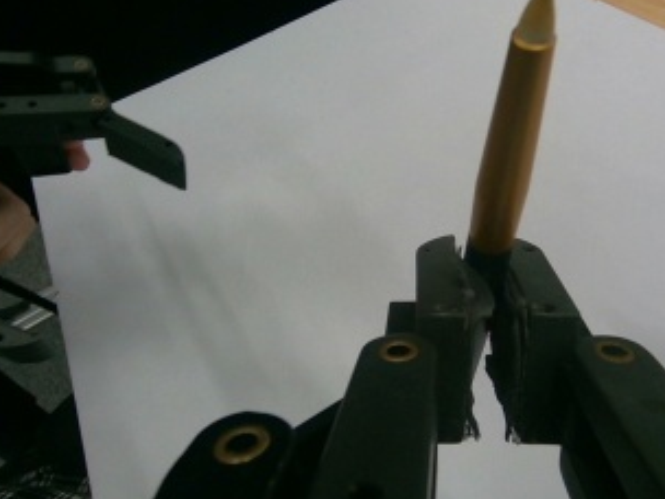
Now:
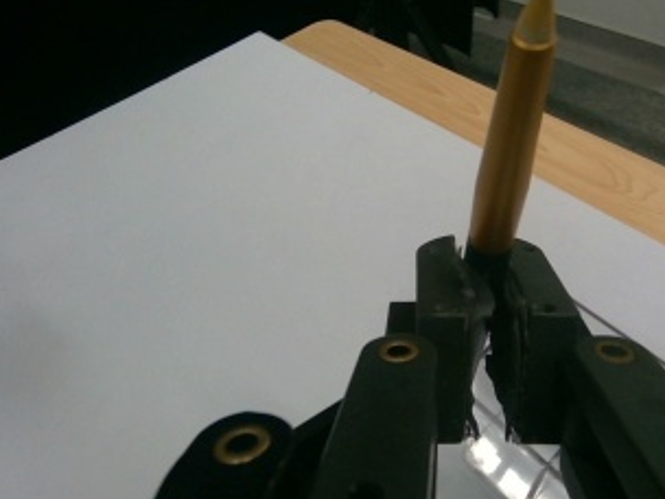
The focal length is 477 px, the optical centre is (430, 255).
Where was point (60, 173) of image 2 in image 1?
[285, 62]
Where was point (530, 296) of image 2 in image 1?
on the gripper
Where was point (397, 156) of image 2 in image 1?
[631, 64]
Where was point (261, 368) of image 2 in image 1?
hidden
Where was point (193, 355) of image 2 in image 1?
[426, 235]
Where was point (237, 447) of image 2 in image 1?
on the gripper
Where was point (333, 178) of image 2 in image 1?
[560, 82]
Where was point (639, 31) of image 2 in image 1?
out of view
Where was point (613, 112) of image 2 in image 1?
out of view
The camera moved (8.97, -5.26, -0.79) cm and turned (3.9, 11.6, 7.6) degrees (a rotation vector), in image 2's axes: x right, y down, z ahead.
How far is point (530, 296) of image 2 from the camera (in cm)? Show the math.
Same point in image 1: it moves with the camera, so can't triangulate
Estimated depth ≈ 8.3 cm
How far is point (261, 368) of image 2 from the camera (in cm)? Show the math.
Same point in image 1: hidden, so can't triangulate
Estimated depth ≈ 29.9 cm
